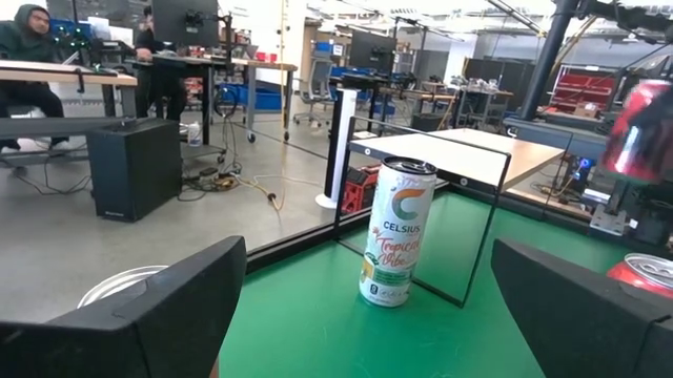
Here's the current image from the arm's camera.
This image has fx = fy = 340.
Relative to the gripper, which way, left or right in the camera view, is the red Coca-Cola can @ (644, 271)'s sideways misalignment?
right
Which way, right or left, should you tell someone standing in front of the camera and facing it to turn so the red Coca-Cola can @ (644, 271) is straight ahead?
left
